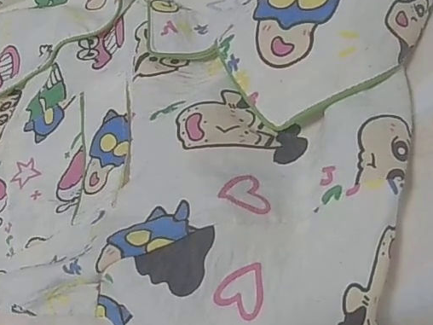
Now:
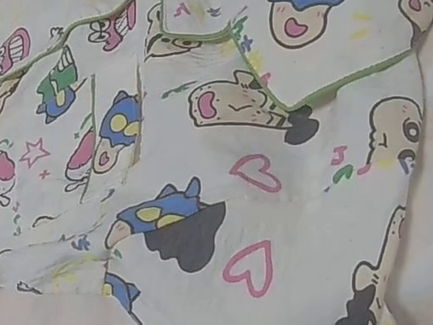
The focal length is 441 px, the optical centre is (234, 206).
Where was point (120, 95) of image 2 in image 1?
[109, 115]
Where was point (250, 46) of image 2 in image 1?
[237, 65]
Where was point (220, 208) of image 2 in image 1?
[209, 231]
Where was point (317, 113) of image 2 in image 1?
[306, 132]
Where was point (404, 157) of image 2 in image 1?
[393, 177]
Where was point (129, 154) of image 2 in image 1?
[119, 175]
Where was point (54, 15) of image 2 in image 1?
[43, 33]
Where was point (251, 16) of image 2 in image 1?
[237, 35]
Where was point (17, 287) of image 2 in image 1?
[11, 309]
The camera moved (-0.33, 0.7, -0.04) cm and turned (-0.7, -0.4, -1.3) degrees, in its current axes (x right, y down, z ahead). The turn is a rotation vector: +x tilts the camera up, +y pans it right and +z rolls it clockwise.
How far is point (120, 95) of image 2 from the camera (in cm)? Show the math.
In image 1: (109, 115)
Lens distortion: small
Corrected for the turn = (109, 115) rotated by (0.7, 0.4, 1.3) degrees = (114, 107)
Shift in y = 107 − 95 = 12 px
Pixels from centre = 107 − 206 = -99 px
Depth = (focal length × move down − pixels from centre × move ahead) ÷ shift = (441 × 0.7 − (-99) × (-0.04)) ÷ 12 = (308.7 − 3.96) ÷ 12 = 304.74 ÷ 12 = 25.4 cm
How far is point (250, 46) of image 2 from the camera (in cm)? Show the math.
In image 1: (237, 65)
Lens distortion: too large to triangulate
Depth ≈ 20.4 cm
